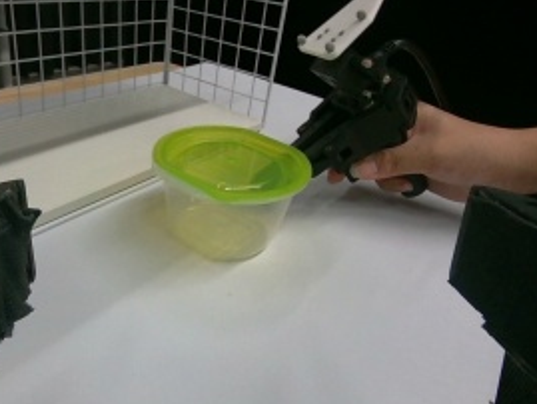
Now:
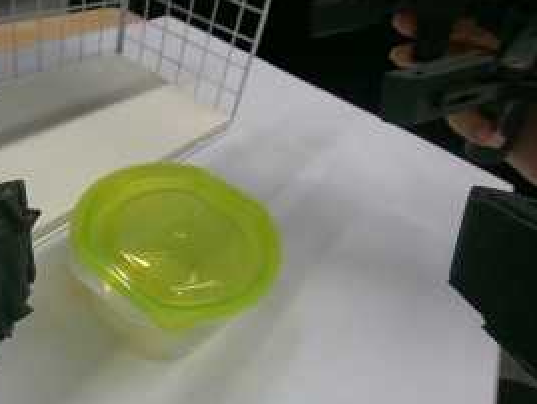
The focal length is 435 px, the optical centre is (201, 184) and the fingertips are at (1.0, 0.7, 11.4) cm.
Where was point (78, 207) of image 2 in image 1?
[155, 150]
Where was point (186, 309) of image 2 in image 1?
[238, 192]
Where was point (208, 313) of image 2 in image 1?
[255, 195]
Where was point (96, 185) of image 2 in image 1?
[163, 138]
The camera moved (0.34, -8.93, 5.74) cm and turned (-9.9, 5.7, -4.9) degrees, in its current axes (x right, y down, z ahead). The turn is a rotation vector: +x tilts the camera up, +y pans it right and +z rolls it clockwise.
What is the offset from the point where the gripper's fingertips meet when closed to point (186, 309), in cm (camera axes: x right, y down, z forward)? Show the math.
In image 1: (238, 192)
Lens distortion: small
Without the rotation = (238, 192) rotated by (9.9, -5.7, 4.9) degrees = (197, 118)
Shift in y = 118 - 309 = -191 px
Pixels from centre = 118 - 184 = -66 px
Depth = (focal length × move down - pixels from centre × move ahead) / shift = (435 × (-8.93) - (-66) × 5.74) / (-191) = (-3884.55 - (-378.84)) / (-191) = -3505.71 / (-191) = 18.4 cm
Right of the camera = (x - centre x) × depth / focal length = (186 - 201) × 18.4 / 435 = -0.6 cm
Down from the camera = (y - centre y) × depth / focal length = (309 - 184) × 18.4 / 435 = 5.3 cm
From the fingertips = (right, down, depth) - fingertips = (-0.6, 5.3, 18.4) - (1.0, 0.7, 11.4) = (-1.6, 4.6, 7.0) cm
Is that point where the fingertips would close? no
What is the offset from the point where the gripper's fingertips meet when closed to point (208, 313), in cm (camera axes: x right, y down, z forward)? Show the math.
In image 1: (255, 195)
Lens distortion: small
Without the rotation = (255, 195) rotated by (9.9, -5.7, 4.9) degrees = (214, 122)
Shift in y = 122 - 313 = -191 px
Pixels from centre = 122 - 184 = -62 px
Depth = (focal length × move down - pixels from centre × move ahead) / shift = (435 × (-8.93) - (-62) × 5.74) / (-191) = (-3884.55 - (-355.88)) / (-191) = -3528.67 / (-191) = 18.5 cm
Right of the camera = (x - centre x) × depth / focal length = (208 - 201) × 18.5 / 435 = 0.3 cm
Down from the camera = (y - centre y) × depth / focal length = (313 - 184) × 18.5 / 435 = 5.5 cm
From the fingertips = (right, down, depth) - fingertips = (0.3, 5.5, 18.5) - (1.0, 0.7, 11.4) = (-0.7, 4.8, 7.1) cm
Is that point where the fingertips would close? no
